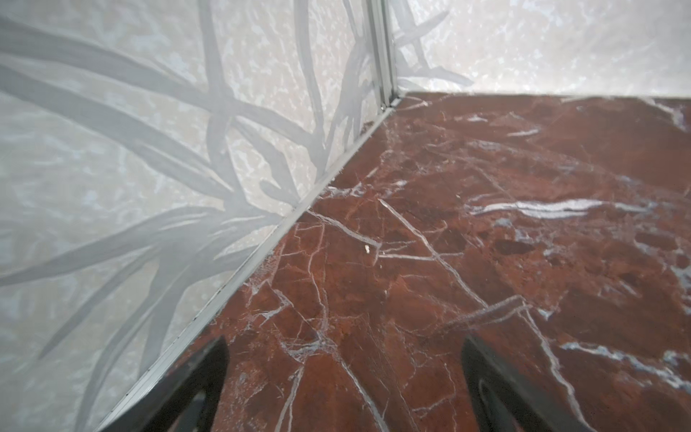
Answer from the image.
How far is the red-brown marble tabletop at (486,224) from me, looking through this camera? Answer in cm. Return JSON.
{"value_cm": 21.6}
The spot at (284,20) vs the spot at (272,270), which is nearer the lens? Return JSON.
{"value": "spot at (272,270)"}
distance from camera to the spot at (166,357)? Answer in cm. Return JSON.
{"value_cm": 27.4}
